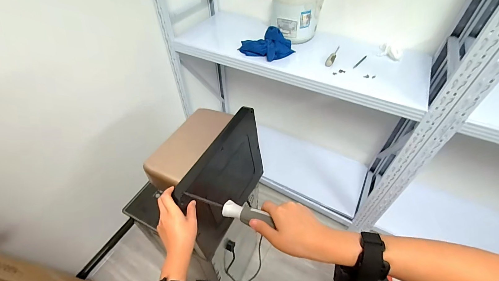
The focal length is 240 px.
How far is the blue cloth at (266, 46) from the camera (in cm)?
107.2
